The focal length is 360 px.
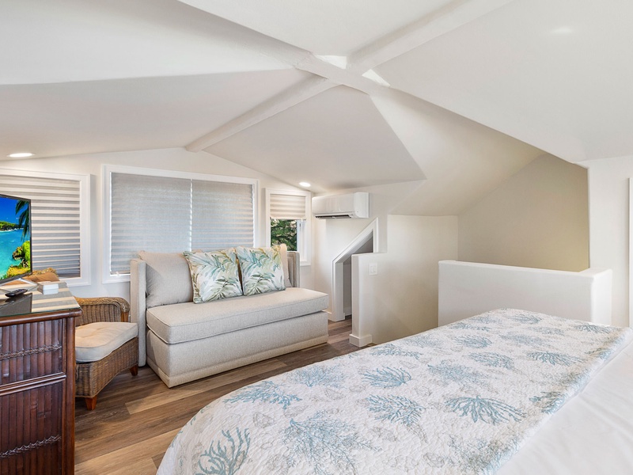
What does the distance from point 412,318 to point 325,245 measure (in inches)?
56.7

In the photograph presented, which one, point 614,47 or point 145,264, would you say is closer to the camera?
point 614,47

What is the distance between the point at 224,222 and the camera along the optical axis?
427cm

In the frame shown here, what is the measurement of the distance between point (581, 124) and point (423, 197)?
164 centimetres

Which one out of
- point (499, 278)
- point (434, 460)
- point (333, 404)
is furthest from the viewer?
point (499, 278)

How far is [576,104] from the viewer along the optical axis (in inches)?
82.9

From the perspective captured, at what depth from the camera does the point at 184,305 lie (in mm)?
3281

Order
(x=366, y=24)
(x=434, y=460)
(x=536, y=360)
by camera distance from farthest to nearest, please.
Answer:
(x=366, y=24)
(x=536, y=360)
(x=434, y=460)

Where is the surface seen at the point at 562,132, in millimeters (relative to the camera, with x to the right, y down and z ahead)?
(1701, -723, 2417)

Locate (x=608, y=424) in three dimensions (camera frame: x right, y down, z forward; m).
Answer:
(0.77, 0.49, 0.92)

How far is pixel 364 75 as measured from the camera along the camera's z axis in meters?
2.18

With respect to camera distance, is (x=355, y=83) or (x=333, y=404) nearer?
(x=333, y=404)

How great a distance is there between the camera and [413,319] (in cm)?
422

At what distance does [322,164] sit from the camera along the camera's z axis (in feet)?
12.4

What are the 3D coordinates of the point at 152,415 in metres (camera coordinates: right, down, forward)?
(-1.09, 1.18, 2.40)

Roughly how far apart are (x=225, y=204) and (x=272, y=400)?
345cm

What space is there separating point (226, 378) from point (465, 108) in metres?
2.72

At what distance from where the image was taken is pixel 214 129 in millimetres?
3267

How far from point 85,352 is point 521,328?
8.67 feet

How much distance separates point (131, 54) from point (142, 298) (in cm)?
217

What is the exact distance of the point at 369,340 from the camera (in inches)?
153

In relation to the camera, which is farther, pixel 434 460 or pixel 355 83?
pixel 355 83

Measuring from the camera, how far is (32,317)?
1.49 metres
